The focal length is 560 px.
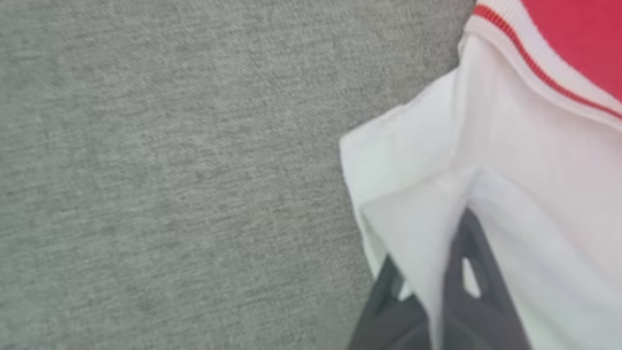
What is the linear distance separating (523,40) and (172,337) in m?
0.121

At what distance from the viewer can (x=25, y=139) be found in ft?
0.520

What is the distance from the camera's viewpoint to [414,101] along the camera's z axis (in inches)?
5.94

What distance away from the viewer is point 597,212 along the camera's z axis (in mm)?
134

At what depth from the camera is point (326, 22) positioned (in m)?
0.158

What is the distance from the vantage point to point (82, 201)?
156 millimetres

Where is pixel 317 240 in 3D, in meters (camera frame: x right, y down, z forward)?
(0.002, 0.017, 0.152)

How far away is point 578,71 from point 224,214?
0.104m

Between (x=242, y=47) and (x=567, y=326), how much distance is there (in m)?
0.111

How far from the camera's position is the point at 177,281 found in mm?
153

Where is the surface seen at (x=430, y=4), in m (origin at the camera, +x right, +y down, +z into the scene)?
(0.033, -0.049, 0.158)

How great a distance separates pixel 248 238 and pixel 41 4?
0.262 ft

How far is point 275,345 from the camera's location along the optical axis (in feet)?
0.493

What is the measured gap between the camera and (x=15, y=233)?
15.6cm

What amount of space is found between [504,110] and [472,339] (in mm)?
90

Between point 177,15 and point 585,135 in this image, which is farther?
point 177,15

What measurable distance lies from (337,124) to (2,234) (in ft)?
0.278

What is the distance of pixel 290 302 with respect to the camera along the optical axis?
151 mm

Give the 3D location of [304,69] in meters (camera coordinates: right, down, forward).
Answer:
(-0.001, -0.028, 0.157)
